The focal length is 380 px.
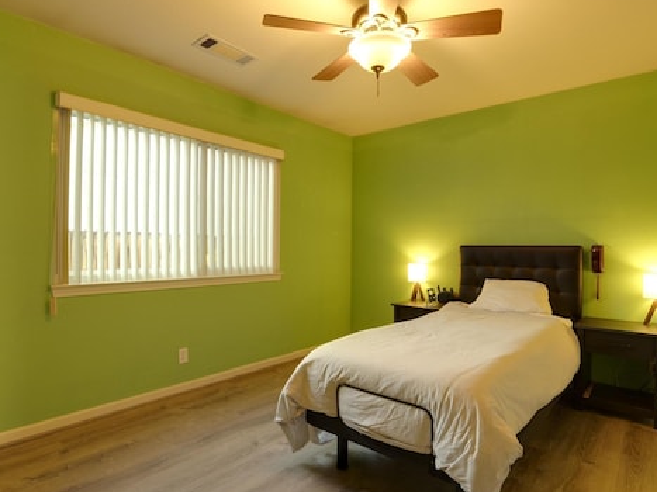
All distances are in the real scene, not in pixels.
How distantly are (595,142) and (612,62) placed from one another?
0.65 meters

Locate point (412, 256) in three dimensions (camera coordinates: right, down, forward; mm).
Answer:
(999, 124, 4307)

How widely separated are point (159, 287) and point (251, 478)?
5.66 ft

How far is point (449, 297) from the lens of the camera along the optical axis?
371 cm

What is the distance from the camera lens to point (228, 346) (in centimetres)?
361

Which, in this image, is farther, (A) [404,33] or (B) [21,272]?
(B) [21,272]

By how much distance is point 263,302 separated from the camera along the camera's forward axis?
391cm

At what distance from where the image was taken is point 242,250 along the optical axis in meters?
3.77

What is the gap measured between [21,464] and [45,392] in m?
0.48

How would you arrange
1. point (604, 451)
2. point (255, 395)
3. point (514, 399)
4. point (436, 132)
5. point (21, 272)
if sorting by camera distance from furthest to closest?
1. point (436, 132)
2. point (255, 395)
3. point (21, 272)
4. point (604, 451)
5. point (514, 399)

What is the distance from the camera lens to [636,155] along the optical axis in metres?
2.87

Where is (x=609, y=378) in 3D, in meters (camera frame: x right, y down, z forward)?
(2.35, 1.11, 2.94)

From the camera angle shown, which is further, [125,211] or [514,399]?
[125,211]

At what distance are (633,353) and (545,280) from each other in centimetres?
87

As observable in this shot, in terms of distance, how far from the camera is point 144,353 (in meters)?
3.09

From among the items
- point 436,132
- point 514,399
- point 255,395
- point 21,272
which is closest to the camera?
point 514,399

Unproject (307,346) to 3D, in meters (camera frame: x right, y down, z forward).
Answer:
(-0.22, 1.15, 4.32)

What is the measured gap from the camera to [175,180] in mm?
3262

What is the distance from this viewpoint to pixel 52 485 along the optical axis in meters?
2.06

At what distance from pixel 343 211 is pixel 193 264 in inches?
80.2

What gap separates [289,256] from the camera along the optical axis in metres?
4.15

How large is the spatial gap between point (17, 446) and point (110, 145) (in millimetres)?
2034
